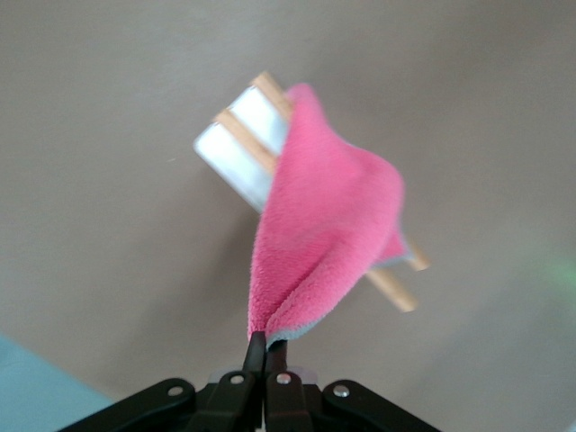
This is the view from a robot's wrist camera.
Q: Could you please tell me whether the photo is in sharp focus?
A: No, the photo is rather blurry, especially away from the gripper.
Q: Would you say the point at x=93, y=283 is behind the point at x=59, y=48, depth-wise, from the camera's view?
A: Yes
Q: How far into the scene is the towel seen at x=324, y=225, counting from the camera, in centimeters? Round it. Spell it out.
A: Twenty centimetres
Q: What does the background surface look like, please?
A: A plain, greyish-beige surface
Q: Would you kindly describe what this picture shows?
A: A black gripper is at the corner of a fuzzy pink cloth draped over a small rack-like object with light wooden bars and a pale panel, against a plain greyish surface.
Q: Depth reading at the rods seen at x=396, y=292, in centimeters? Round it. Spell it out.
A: Thirty-one centimetres
